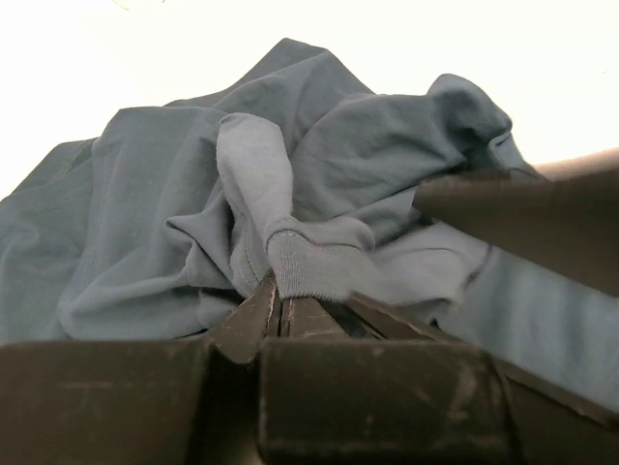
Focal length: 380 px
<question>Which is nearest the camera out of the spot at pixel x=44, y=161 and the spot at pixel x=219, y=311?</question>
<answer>spot at pixel x=219, y=311</answer>
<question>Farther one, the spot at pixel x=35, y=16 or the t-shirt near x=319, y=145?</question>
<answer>spot at pixel x=35, y=16</answer>
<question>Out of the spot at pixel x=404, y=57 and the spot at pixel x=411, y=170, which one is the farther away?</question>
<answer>spot at pixel x=404, y=57</answer>
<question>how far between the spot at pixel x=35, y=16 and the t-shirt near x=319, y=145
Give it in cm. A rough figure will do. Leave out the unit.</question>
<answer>31</answer>
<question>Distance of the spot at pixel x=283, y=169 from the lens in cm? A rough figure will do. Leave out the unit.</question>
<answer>16</answer>
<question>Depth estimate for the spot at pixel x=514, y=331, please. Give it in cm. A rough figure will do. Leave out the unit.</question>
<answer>27</answer>
